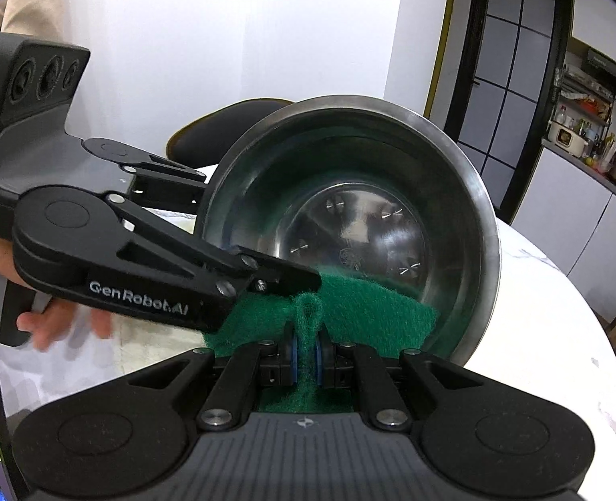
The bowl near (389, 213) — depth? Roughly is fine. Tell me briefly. Somewhere near 16 cm.
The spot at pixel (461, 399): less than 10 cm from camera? yes
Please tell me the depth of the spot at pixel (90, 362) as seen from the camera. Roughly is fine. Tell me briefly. About 16 cm.
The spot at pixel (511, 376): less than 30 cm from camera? yes
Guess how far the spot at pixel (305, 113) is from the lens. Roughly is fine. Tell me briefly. Its depth is about 14 cm.
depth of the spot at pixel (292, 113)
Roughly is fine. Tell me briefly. Estimated at 14 cm.
